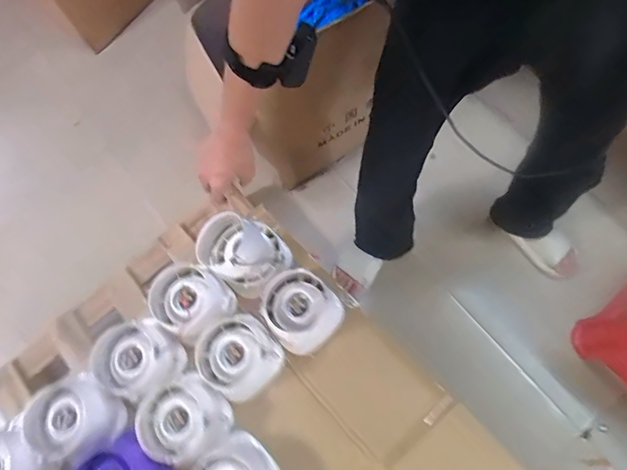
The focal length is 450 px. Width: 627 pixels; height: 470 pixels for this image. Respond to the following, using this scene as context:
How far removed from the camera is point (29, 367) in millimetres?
1090

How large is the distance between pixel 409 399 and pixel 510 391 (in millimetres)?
471

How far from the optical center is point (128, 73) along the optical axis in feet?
5.273

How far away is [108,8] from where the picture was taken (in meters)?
1.456

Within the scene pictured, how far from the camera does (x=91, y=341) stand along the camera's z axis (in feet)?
3.630

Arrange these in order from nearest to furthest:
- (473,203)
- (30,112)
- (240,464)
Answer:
(240,464) < (473,203) < (30,112)

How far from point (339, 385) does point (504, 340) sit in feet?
1.946

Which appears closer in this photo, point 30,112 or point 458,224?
point 458,224

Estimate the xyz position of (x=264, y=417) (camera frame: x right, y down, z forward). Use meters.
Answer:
(-0.082, 0.307, 0.751)

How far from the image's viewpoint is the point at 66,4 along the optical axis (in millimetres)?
1373

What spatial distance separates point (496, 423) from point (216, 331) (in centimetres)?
72.2

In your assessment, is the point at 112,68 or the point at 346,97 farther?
the point at 112,68

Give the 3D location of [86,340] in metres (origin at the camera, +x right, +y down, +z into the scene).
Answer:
(-0.563, 0.261, 1.104)

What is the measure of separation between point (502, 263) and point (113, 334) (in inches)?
37.78

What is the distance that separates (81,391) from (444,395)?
2.140 ft

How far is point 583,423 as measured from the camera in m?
1.042

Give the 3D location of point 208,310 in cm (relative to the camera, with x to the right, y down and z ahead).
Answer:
(-19.0, 13.6, 80.7)

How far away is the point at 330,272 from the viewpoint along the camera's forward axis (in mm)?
1187

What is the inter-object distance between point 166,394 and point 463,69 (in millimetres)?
695

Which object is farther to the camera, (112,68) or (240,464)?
(112,68)

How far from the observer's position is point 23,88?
1.424 metres

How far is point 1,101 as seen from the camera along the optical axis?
4.998 feet

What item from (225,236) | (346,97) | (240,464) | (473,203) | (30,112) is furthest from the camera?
(30,112)
